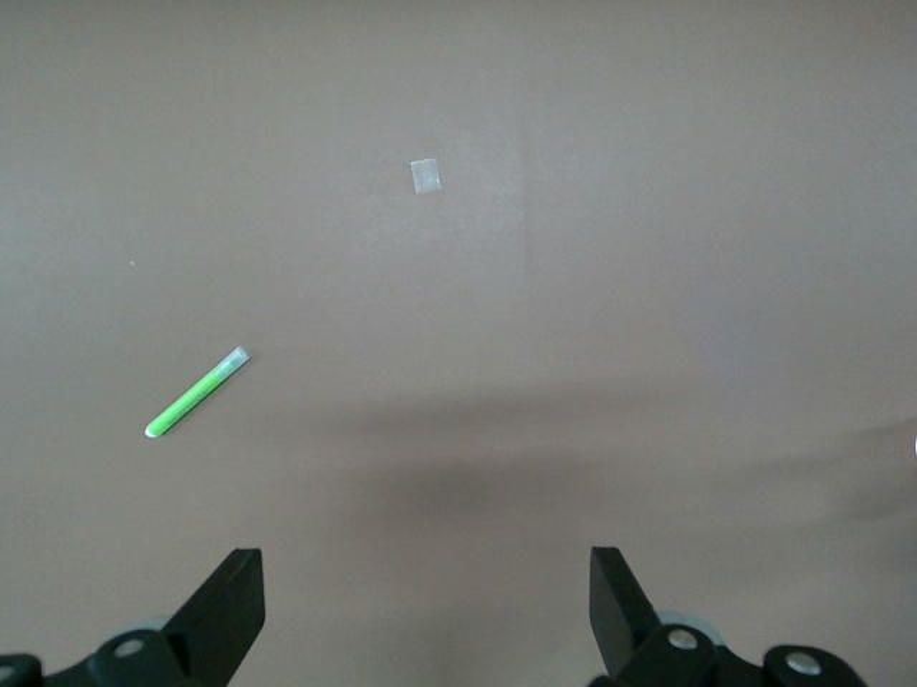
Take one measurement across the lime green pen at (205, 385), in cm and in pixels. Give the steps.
Real span ≈ 13.3 cm
Opposite edges: (147, 436), (245, 352)
Apparent span = √((245 − 147)² + (436 − 352)²) = 129 px
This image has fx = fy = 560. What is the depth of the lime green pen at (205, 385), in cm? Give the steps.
Depth = focal length × real span ÷ apparent span = 560 × 13.3 ÷ 129 = 57.7 cm
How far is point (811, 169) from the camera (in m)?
0.514
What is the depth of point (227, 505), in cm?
57.7
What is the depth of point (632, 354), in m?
0.542
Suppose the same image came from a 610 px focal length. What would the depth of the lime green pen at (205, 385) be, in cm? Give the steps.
Depth = focal length × real span ÷ apparent span = 610 × 13.3 ÷ 129 = 62.9 cm
